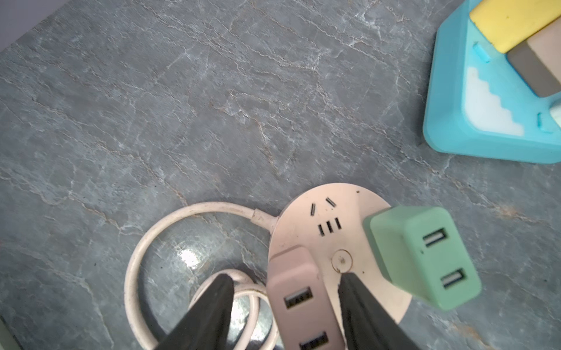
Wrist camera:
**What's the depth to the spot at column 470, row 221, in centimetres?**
16.7 cm, roughly.

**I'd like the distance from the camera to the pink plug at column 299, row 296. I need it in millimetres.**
About 87 mm.

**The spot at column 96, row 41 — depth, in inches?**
About 7.3 in from the camera.

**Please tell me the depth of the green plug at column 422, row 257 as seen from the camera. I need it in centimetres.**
About 9.0 cm from the camera.

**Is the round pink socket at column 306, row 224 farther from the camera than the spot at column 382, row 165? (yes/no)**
no

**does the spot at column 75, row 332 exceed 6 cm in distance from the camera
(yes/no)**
yes

